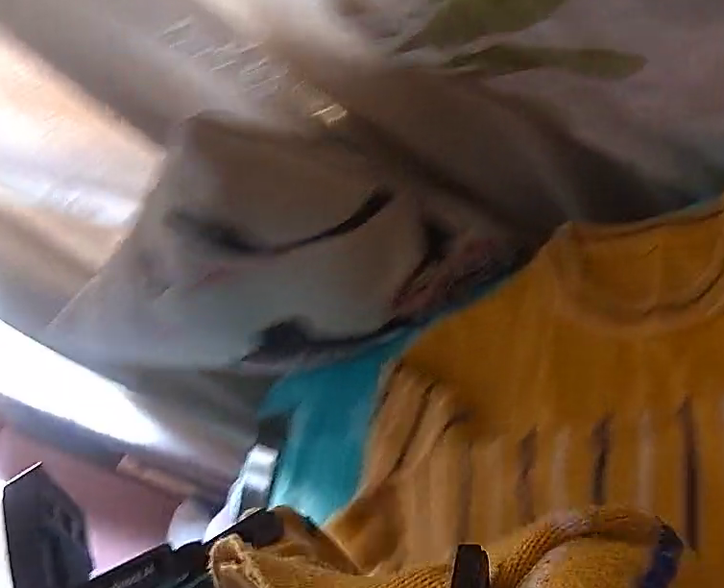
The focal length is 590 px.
Range to point [302, 51]?
A. 0.375 metres B. 0.181 metres C. 0.260 metres
A
closer to camera: point [109, 404] or point [556, 26]?
A. point [556, 26] B. point [109, 404]
A
What depth does the camera see point [442, 493] at?
A. 0.586 metres B. 0.298 metres C. 0.418 metres D. 0.822 metres
B
Is point [396, 164] or point [222, 387] the nearer one?
A. point [396, 164] B. point [222, 387]
A
Tell me the distance from the viewpoint to point [125, 113].
A. 0.466 metres B. 0.845 metres
A
